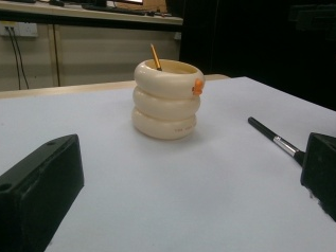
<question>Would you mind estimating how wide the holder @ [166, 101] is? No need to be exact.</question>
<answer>Roughly 9 centimeters.</answer>
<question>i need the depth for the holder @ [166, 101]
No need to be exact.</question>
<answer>31 centimeters from the camera.</answer>
